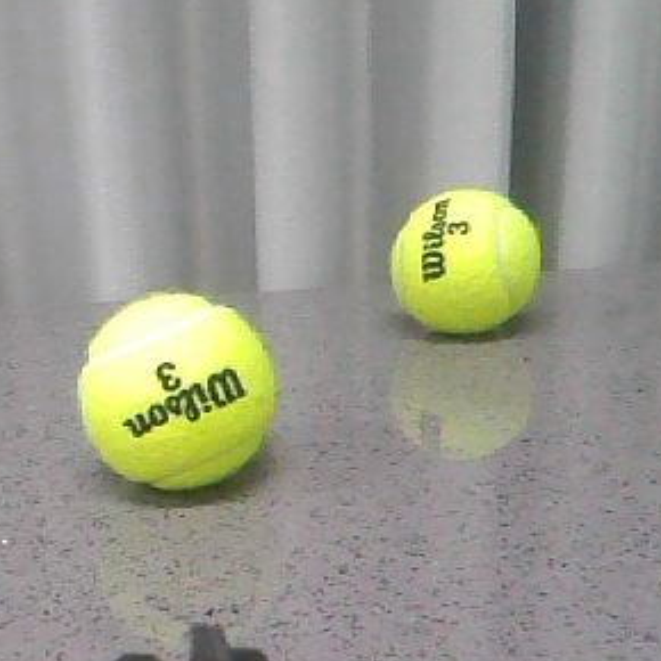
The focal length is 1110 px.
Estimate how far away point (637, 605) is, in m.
0.30
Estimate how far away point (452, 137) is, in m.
0.63
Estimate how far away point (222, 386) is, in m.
0.36
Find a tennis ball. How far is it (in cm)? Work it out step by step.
Location: (174, 386)
Edges: (86, 362), (270, 423)
Apparent span = √((270 − 86)² + (423 − 362)²) = 194 px
Real span ≈ 6.5 cm
Distance = focal length × real span ÷ apparent span = 1110 × 6.5 ÷ 194 = 37.2 cm
